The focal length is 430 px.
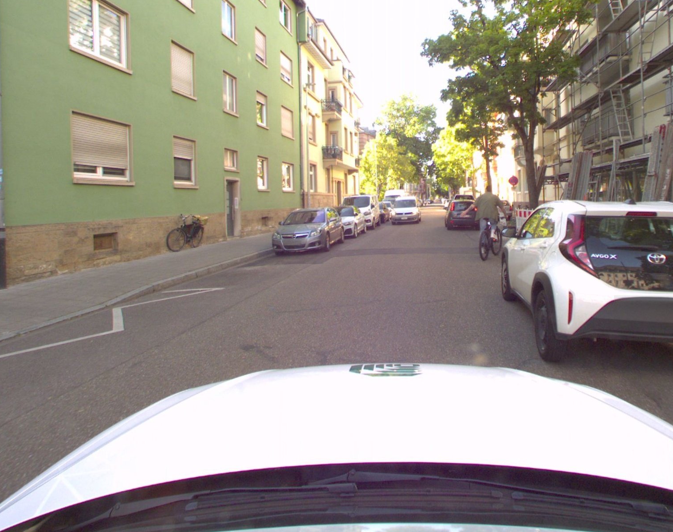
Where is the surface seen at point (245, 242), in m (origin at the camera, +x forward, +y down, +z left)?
(16.49, -0.93, 3.32)

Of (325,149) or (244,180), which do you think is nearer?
(244,180)

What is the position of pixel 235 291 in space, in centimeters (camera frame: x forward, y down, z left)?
(807, 41, 176)

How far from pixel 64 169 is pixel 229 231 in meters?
8.22

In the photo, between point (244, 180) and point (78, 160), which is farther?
point (244, 180)

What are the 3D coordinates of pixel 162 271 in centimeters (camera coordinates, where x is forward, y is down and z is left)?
(1039, 7, 391)

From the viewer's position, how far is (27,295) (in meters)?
8.36

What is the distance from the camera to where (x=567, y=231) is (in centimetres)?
377

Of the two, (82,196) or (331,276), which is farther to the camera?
(82,196)

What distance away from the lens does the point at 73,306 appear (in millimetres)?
7767

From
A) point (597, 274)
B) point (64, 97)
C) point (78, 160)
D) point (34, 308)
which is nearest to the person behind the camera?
point (597, 274)

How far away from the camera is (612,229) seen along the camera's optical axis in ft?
11.9

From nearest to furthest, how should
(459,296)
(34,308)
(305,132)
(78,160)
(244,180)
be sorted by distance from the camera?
1. (459,296)
2. (34,308)
3. (78,160)
4. (244,180)
5. (305,132)

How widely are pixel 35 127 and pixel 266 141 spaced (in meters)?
12.1

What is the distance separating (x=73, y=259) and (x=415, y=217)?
2025 centimetres

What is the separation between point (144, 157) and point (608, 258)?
1209cm

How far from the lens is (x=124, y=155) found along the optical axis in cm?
1172

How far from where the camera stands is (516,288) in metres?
5.67

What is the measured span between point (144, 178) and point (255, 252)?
3783 millimetres

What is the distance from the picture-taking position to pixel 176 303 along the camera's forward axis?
7568 millimetres

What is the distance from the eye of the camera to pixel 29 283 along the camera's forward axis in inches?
362

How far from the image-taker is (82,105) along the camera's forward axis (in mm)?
10208

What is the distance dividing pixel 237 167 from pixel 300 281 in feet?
34.7
